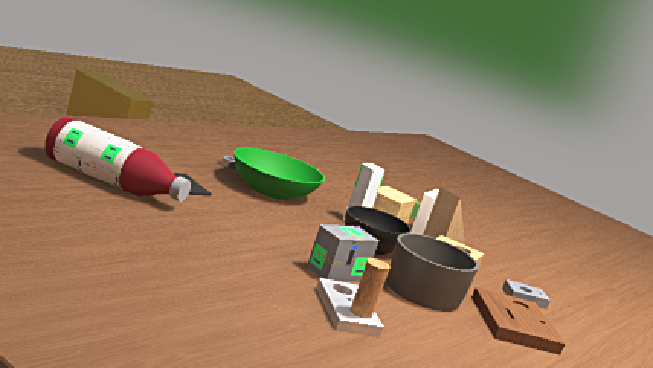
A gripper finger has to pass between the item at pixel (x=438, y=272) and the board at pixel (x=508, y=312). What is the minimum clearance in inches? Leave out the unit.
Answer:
0.9
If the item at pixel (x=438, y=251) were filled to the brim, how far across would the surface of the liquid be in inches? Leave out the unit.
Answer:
4.2
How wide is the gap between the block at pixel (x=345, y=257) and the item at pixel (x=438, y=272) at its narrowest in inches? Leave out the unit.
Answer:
1.1
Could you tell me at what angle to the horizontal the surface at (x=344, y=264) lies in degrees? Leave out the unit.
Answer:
90
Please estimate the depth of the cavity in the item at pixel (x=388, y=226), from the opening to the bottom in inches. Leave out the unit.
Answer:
1.6
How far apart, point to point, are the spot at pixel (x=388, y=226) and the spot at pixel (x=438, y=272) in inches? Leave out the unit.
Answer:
9.0
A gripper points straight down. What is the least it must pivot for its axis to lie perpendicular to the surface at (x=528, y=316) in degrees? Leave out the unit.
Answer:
1
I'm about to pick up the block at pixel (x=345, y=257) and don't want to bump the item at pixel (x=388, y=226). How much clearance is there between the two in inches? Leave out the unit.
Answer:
2.7
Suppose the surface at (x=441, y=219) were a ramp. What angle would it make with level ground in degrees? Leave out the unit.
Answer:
90
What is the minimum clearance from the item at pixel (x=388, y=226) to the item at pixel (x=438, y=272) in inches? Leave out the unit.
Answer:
1.5
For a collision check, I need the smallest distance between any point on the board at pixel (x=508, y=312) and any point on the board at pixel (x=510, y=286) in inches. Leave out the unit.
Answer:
1.2
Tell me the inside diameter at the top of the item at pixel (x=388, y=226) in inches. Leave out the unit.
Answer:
3.8
